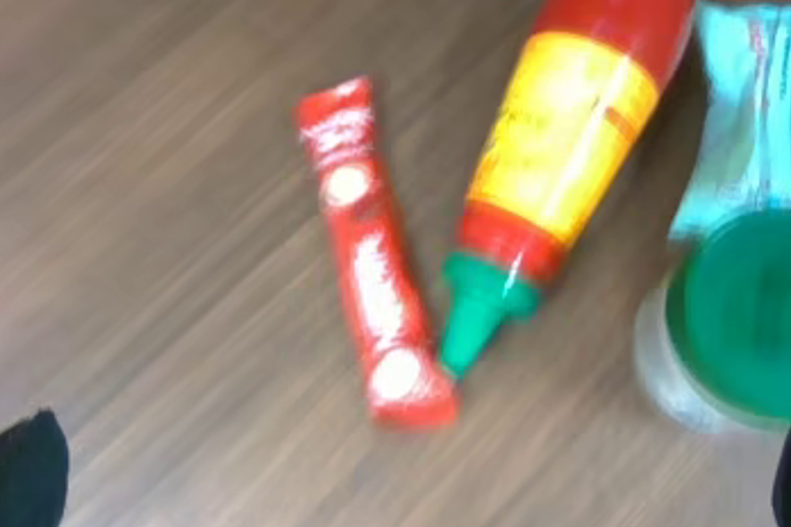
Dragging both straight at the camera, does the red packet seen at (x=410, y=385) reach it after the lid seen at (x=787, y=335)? yes
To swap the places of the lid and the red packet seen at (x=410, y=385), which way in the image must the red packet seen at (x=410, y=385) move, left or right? right
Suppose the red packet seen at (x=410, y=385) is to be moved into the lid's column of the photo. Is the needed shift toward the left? no
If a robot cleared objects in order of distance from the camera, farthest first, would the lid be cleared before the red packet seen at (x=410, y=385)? no
